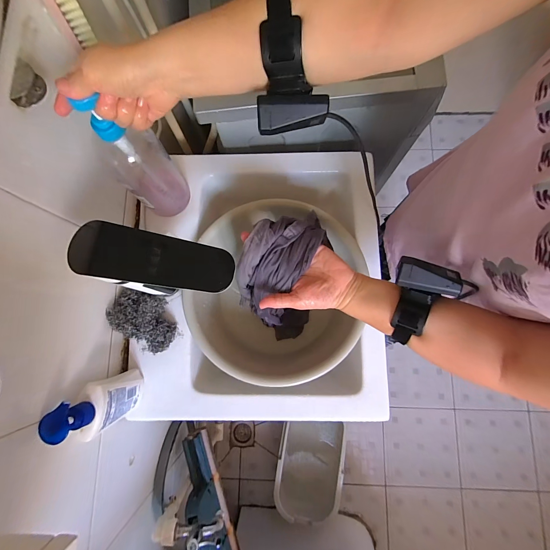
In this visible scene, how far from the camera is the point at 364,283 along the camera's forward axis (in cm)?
36.6

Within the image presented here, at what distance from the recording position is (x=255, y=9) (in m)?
0.23

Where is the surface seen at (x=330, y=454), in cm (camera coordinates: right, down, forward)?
(21.5, 69.6, 107.8)

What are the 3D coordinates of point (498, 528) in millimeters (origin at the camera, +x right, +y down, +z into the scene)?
(923, 1046, 1148)

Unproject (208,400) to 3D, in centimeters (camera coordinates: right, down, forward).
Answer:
(-11.7, 22.0, 48.7)

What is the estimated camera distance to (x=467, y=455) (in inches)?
46.25

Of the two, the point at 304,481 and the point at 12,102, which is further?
the point at 304,481

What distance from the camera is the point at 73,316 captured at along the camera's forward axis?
16.98 inches

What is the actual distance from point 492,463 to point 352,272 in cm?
139.4

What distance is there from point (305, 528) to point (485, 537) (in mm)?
778

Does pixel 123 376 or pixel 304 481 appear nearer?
pixel 123 376

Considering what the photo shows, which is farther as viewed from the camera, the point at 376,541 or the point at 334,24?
the point at 376,541

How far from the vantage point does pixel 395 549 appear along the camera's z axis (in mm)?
1165

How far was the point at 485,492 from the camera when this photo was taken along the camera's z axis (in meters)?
1.15

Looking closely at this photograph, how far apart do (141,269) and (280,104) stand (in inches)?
8.58

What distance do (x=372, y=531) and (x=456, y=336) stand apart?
130.8 cm

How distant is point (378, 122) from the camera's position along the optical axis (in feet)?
1.81

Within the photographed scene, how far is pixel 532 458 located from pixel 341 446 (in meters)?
0.84

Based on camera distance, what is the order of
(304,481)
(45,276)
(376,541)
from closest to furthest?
1. (45,276)
2. (304,481)
3. (376,541)

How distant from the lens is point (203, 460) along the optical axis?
73.1 cm

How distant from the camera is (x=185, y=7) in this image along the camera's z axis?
26.63 inches

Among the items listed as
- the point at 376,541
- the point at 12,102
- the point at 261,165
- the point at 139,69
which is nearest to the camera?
the point at 139,69

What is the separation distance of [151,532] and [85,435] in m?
0.35
